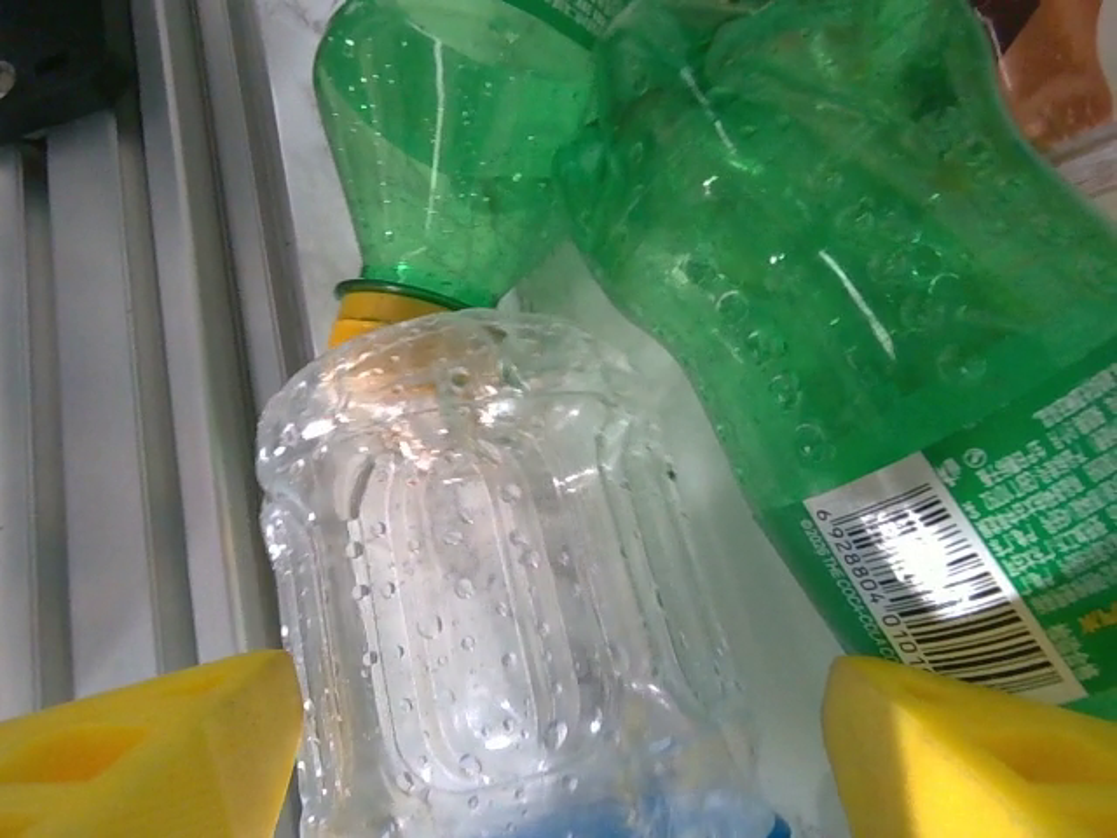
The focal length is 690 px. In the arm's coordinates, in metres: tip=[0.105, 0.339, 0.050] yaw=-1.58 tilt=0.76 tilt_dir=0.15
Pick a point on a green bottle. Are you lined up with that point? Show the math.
Green bottle: at (451, 100)
Spot straight below the gripper: (594, 679)
Error right in the picture ≈ -0.016 m
Error up in the picture ≈ 0.090 m
Picture right, in the arm's axes = (cos(yaw), sin(yaw)) = (cos(-1.58), sin(-1.58)) = (-0.009, -1.000)
Picture up, in the arm's axes = (-sin(yaw), cos(yaw)) = (1.000, -0.009)
Move = error right · picture right + error up · picture up = -0.016 · (-0.009, -1.000) + 0.090 · (1.000, -0.009) = (0.090, 0.015) m
New position = tip + move = (0.105, 0.339) + (0.090, 0.015) = (0.195, 0.354) m
Distance to move = √(0.090² + 0.015²) = 0.091 m
Lined up (within 0.02 m)? 0.091 ≥ 0.02, so no
